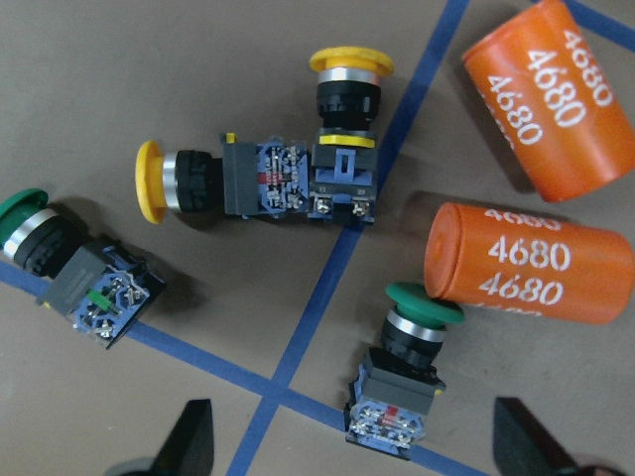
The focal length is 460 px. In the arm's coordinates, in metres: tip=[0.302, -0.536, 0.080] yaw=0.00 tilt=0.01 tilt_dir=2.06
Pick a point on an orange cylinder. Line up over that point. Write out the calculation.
Orange cylinder: at (521, 263)
Spot straight below the gripper: (344, 335)
Offset right in the picture: about 0.072 m
Offset up in the picture: about 0.043 m
Picture right, in the arm's axes = (cos(yaw), sin(yaw)) = (cos(0.00), sin(0.00)) = (1.000, 0.000)
Picture up, in the arm's axes = (-sin(yaw), cos(yaw)) = (0.000, 1.000)
Move = offset right * picture right + offset up * picture up = 0.072 * (1.000, 0.000) + 0.043 * (0.000, 1.000) = (0.072, 0.043) m
Goal = tip + move = (0.302, -0.536) + (0.072, 0.043) = (0.374, -0.493) m
Length of the move = sqrt(0.072^2 + 0.043^2) = 0.084 m
Lined up to begin with (within 0.02 m)? 0.084 >= 0.02, so no
